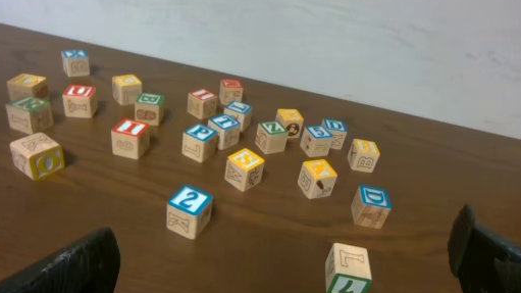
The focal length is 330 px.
**Question:** Am I, at my fingertips, closer than 40 centimeters to the yellow-faced cube at (246, 163)? (yes/no)
**Answer:** Yes.

